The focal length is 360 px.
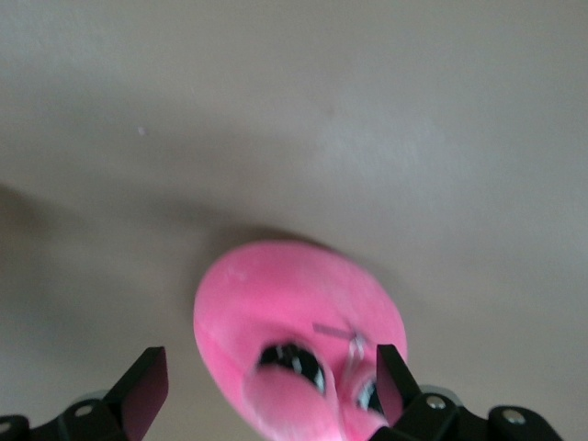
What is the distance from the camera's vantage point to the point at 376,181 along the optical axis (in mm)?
340

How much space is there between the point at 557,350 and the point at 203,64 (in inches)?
18.53

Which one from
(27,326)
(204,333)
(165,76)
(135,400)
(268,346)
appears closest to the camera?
(135,400)

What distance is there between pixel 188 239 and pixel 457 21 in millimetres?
316

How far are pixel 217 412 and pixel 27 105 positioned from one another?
36.3 centimetres

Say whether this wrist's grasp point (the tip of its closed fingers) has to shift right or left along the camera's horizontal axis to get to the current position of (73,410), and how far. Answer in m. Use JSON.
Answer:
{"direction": "left", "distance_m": 0.054}

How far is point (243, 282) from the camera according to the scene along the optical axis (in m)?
0.261

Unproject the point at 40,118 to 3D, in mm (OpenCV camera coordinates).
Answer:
(-231, -94, 319)

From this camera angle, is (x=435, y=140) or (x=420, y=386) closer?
(x=435, y=140)

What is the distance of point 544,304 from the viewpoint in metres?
0.375

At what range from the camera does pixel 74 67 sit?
31.0cm

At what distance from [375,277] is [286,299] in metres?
0.149

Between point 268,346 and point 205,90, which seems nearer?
point 268,346

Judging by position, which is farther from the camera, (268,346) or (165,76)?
(165,76)

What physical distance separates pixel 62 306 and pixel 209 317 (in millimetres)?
205

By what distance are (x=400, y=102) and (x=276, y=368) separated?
253mm

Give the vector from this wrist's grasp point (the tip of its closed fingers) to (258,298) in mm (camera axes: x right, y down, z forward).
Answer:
(-15, -7, 81)

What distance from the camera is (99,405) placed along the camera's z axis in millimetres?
107

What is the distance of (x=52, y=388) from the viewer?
38.4cm

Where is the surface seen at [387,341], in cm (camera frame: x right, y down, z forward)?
(6.6, 8.6, 25.5)

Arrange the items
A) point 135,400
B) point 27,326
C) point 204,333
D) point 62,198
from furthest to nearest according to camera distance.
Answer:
point 27,326, point 62,198, point 204,333, point 135,400

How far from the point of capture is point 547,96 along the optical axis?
32.5cm

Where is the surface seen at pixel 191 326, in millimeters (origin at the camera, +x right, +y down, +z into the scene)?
(-109, 109, 370)

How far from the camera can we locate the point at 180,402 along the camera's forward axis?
391 millimetres

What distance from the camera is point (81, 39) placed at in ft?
1.000

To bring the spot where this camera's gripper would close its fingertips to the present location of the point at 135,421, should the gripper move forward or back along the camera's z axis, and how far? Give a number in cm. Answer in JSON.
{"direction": "back", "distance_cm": 4.5}

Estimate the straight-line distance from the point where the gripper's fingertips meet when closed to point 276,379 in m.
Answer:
0.034
